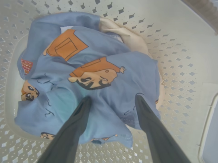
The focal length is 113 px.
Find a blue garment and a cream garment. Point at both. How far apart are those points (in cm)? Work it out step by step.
Blue garment: pixel (130, 74), depth ≈ 10.8 cm
Cream garment: pixel (130, 38), depth ≈ 14.1 cm
Offset across the image ≈ 4.7 cm
Depth offset = 14.1 − 10.8 = 3.3 cm
Distance = √(offset across the image² + depth offset²) = √(4.7² + 3.3²) = 5.7 cm
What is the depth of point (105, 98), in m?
0.097
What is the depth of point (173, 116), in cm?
17.7
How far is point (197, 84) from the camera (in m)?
0.152
